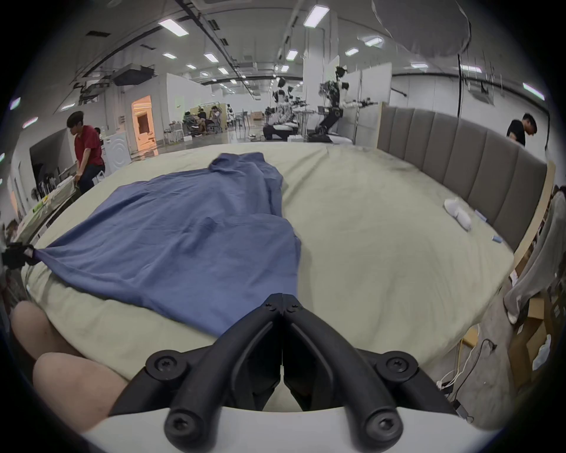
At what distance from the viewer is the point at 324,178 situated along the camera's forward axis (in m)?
0.445

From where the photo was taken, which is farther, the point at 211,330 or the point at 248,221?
the point at 248,221

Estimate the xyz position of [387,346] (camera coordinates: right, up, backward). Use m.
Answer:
(0.103, -0.118, -0.116)

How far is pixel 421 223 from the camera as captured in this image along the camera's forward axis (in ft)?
0.943

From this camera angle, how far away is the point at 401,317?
139 mm

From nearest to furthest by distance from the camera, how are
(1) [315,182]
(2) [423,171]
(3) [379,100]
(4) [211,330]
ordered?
(4) [211,330], (1) [315,182], (2) [423,171], (3) [379,100]

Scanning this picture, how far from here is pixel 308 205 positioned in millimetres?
324

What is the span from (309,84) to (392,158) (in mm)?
5824

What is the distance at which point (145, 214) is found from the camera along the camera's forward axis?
28.6 cm

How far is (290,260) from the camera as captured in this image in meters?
0.197

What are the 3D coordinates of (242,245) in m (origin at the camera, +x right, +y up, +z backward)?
(-0.055, -0.025, -0.226)

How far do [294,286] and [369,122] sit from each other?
333.5 centimetres

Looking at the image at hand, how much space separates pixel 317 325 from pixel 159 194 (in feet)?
1.543

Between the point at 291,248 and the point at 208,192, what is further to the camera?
the point at 208,192

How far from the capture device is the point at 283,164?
21.32 inches

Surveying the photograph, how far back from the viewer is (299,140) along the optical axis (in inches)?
125.03

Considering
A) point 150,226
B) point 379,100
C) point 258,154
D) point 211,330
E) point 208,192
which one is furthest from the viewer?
point 379,100

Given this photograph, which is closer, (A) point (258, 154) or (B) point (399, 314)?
(B) point (399, 314)

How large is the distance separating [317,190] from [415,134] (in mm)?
816

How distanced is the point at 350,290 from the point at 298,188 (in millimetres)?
267

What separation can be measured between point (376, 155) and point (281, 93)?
3.474 meters

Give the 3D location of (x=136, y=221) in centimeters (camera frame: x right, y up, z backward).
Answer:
(-31.1, 1.1, -26.6)

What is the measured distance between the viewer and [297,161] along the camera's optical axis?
0.578 meters
